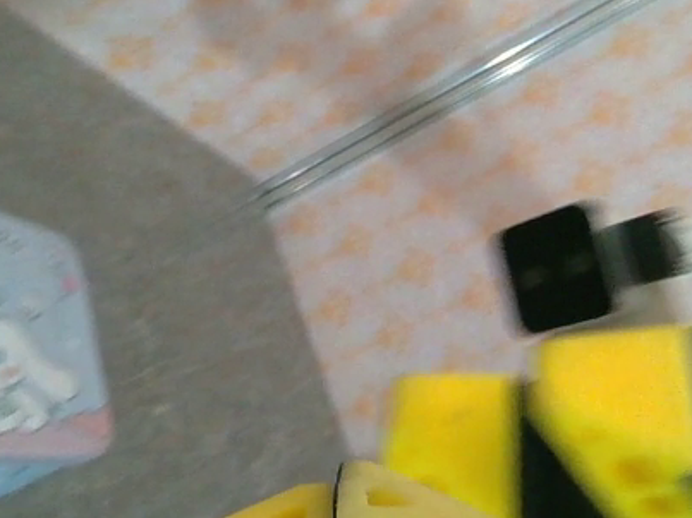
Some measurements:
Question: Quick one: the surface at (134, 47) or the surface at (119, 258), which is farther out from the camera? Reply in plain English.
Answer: Of the two, the surface at (119, 258) and the surface at (134, 47), the farther is the surface at (134, 47).

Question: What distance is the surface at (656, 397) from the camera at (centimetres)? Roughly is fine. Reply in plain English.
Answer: In camera coordinates, the surface at (656, 397) has a depth of 14 cm.

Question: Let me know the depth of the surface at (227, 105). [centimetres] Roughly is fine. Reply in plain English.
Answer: Measured from the camera, the surface at (227, 105) is 82 cm away.

